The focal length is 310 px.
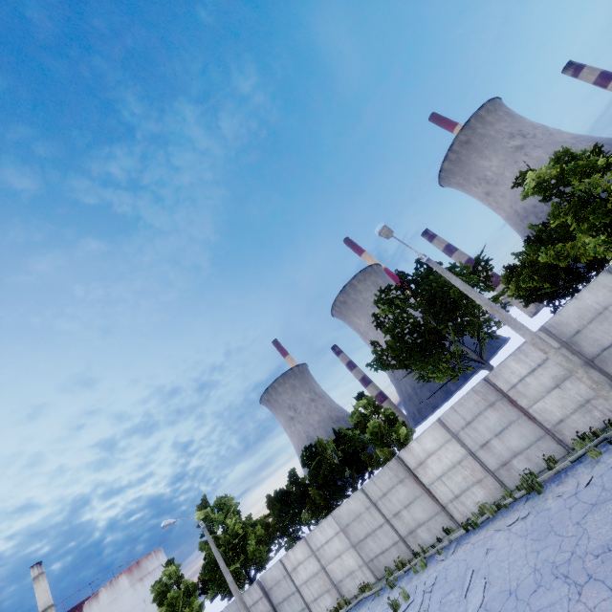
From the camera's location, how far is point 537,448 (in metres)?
12.1

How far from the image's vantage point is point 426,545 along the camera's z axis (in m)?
14.5

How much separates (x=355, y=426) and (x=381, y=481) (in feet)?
18.9

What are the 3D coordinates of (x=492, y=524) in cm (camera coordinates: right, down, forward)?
(704, 822, 1152)

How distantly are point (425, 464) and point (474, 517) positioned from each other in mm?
2620

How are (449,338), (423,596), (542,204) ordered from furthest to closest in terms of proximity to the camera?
(542,204), (449,338), (423,596)

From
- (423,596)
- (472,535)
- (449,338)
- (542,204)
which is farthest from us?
(542,204)

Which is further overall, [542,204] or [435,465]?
[542,204]

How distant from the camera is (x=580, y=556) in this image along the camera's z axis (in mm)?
7348

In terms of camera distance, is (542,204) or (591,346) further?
(542,204)

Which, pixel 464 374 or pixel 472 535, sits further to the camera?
pixel 464 374

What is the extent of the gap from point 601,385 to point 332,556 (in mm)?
16045

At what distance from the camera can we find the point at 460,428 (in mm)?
13641

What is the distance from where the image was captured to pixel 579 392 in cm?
1136

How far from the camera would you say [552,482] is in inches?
428

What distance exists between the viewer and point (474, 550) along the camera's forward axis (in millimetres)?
10984

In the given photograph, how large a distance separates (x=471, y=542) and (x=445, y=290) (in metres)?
11.8

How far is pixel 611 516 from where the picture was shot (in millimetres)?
7590

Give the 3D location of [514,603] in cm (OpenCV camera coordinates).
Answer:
(528, 752, 773)

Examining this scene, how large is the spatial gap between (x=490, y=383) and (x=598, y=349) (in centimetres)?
377

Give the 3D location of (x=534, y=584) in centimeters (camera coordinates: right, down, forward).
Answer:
(577, 706, 775)

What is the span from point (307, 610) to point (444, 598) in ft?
42.2

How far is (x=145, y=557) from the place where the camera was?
181 feet
